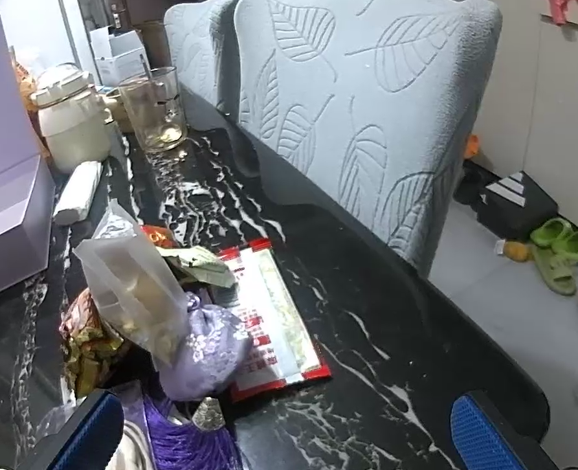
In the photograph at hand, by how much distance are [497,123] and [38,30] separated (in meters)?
1.72

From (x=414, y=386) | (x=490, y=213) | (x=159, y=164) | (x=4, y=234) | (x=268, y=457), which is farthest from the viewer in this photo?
(x=490, y=213)

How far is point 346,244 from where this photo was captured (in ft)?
1.05

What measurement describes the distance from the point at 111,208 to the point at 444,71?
0.830 ft

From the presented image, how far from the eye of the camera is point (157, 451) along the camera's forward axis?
0.19 m

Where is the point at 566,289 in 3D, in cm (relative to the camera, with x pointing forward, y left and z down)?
(110.8, -94.1, 16.1)

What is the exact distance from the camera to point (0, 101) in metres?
0.42

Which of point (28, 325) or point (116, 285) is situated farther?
point (28, 325)

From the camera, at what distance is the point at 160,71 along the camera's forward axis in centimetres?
51.6

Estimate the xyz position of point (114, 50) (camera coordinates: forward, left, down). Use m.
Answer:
(0.836, 0.421, -0.460)

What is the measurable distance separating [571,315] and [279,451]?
127.7 centimetres

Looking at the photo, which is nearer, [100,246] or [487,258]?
[100,246]

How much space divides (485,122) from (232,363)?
1713mm

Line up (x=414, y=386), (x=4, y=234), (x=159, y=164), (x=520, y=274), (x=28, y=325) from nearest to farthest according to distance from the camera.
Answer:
(x=414, y=386)
(x=28, y=325)
(x=4, y=234)
(x=159, y=164)
(x=520, y=274)

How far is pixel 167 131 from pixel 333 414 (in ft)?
1.46

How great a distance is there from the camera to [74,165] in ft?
1.66

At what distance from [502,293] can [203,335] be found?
48.75 inches

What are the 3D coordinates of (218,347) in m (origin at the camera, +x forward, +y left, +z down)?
(0.204, 0.038, 0.060)

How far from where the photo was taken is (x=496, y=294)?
1.18 meters

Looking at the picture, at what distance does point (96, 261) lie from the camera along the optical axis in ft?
0.62

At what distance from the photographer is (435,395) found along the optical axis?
0.20m

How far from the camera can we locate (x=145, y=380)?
0.768 ft
